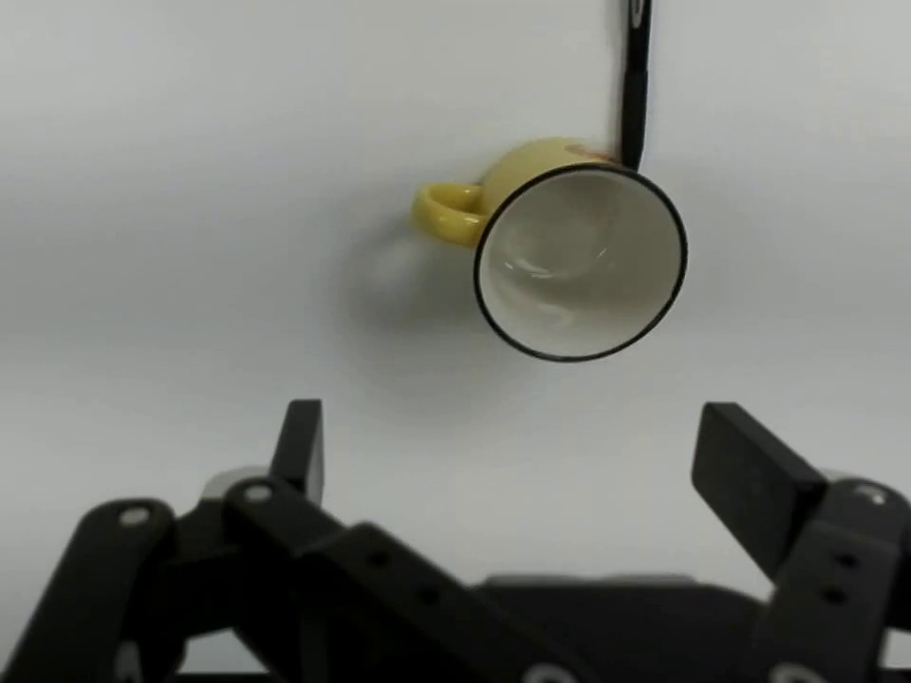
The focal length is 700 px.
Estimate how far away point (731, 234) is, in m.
0.401
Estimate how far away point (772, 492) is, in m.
0.130
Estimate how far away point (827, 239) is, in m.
0.399
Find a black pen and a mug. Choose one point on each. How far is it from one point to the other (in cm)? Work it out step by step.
Black pen: at (630, 58), depth ≈ 35.4 cm
Mug: at (567, 221), depth ≈ 38.7 cm
Offset across the image ≈ 8.1 cm
Depth offset = 38.7 − 35.4 = 3.3 cm
Straight-line distance = √(offset across the image² + depth offset²) = √(8.1² + 3.3²) = 8.7 cm
